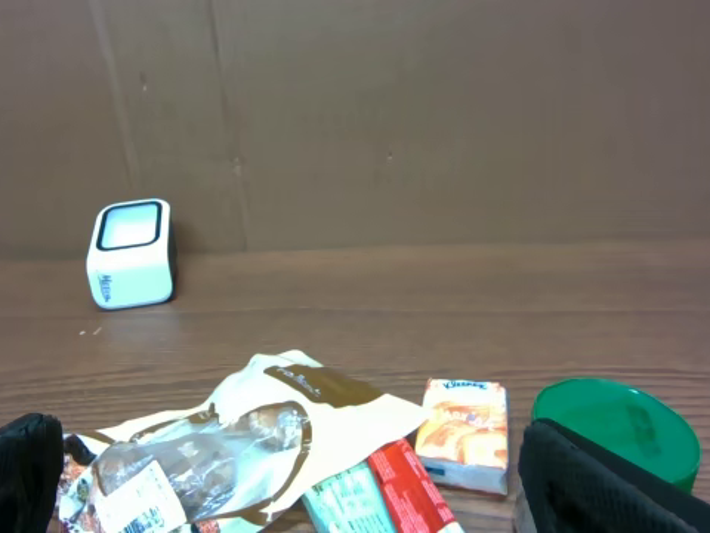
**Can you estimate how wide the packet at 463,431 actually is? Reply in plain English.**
About 5.2 centimeters, judging by the image.

